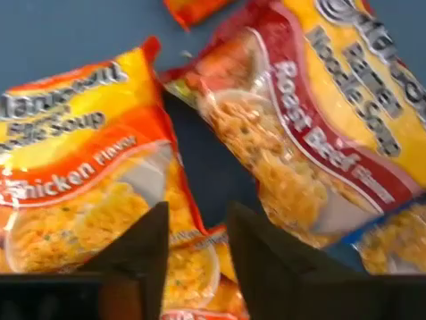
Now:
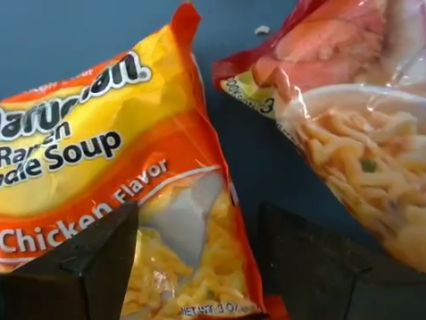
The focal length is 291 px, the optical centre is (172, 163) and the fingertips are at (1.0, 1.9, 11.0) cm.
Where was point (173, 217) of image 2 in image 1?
[141, 174]
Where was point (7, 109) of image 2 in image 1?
[14, 95]
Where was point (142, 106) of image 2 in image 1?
[121, 97]
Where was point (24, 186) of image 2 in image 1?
[32, 148]
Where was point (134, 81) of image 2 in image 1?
[116, 81]
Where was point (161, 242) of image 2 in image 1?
[132, 192]
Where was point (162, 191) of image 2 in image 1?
[131, 156]
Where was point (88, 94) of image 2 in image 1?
[81, 86]
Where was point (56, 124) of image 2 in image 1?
[56, 107]
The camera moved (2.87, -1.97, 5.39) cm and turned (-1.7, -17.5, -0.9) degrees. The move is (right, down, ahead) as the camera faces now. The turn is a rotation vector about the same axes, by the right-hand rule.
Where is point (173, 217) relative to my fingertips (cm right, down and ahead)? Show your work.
Match in image 1: (141, 174)
Lens distortion: small
Without the rotation = (141, 174) rotated by (1.7, 17.5, 0.9) degrees = (231, 166)
Disparity in x = 231 - 173 = 58 px
Pixels from centre = 231 - 172 = 59 px
Depth = (focal length · move right - pixels from centre · move ahead) / disparity = (291 · 2.87 - 59 · 5.39) / 58 = (835.17 - 318.01) / 58 = 517.16 / 58 = 8.9 cm
Right of the camera = (x - centre x) · depth / focal length = (173 - 172) · 8.9 / 291 = 0.0 cm
Down from the camera = (y - centre y) · depth / focal length = (217 - 163) · 8.9 / 291 = 1.7 cm
From the fingertips = (right, down, depth) - fingertips = (0.0, 1.7, 8.9) - (1.0, 1.9, 11.0) = (-1.0, -0.2, -2.1) cm
Between the fingers? yes
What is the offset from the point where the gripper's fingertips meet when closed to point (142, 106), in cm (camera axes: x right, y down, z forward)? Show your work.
Match in image 1: (121, 97)
Lens distortion: small
Without the rotation = (121, 97) rotated by (1.7, 17.5, 0.9) degrees = (212, 88)
Disparity in x = 212 - 142 = 70 px
Pixels from centre = 212 - 172 = 40 px
Depth = (focal length · move right - pixels from centre · move ahead) / disparity = (291 · 2.87 - 40 · 5.39) / 70 = (835.17 - 215.6) / 70 = 619.57 / 70 = 8.9 cm
Right of the camera = (x - centre x) · depth / focal length = (142 - 172) · 8.9 / 291 = -0.9 cm
Down from the camera = (y - centre y) · depth / focal length = (106 - 163) · 8.9 / 291 = -1.7 cm
From the fingertips = (right, down, depth) - fingertips = (-0.9, -1.7, 8.9) - (1.0, 1.9, 11.0) = (-1.9, -3.6, -2.1) cm
Between the fingers? no
